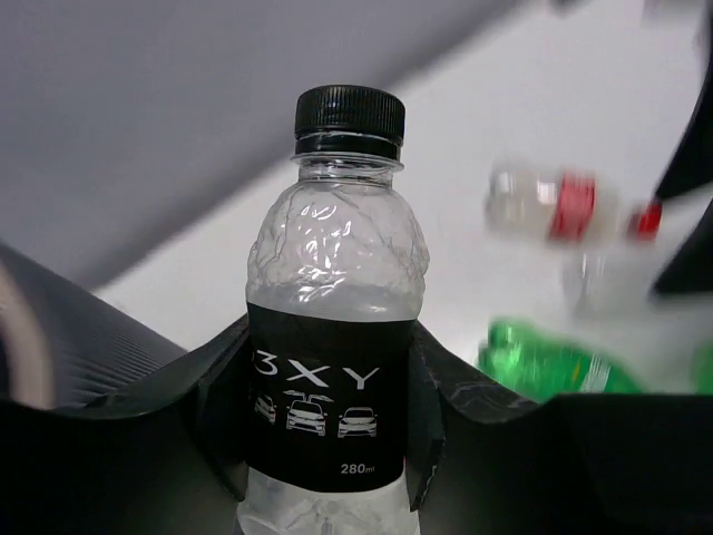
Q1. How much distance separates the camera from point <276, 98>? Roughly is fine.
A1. 54cm

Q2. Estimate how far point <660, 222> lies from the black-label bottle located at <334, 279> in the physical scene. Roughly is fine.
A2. 43cm

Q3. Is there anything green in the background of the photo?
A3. Yes, there is a green bottle in the background.

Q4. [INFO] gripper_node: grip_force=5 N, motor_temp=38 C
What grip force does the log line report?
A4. 5 N

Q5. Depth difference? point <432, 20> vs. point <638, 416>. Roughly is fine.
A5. 54cm

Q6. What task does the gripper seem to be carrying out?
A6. Picking up plastic bottles

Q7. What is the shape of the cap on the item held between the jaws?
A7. A short cylinder

